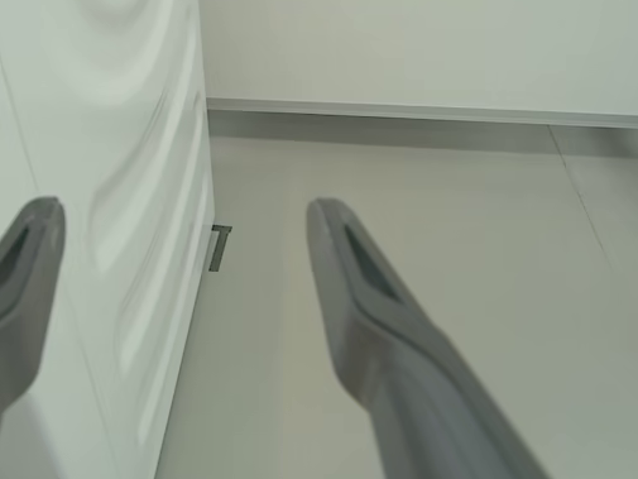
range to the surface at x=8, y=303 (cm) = 7.7
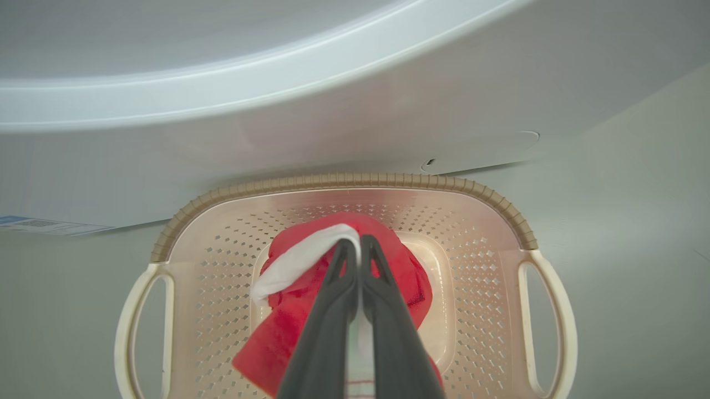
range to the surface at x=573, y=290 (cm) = 36.5
